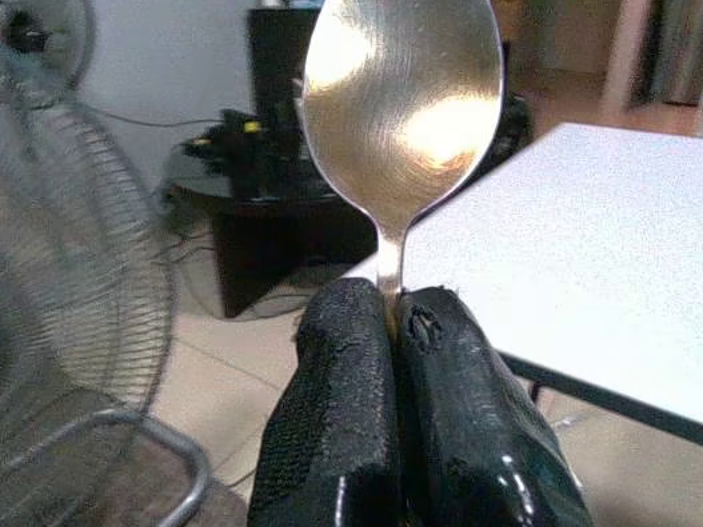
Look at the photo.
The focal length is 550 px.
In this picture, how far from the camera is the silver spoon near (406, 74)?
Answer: 11.3 centimetres
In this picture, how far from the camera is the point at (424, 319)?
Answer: 8.0 centimetres
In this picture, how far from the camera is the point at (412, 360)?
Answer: 7.5 centimetres
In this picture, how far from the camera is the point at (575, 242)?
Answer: 51.6 centimetres
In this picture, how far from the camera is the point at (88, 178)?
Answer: 40.4 centimetres
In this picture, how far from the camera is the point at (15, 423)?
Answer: 40.5 centimetres
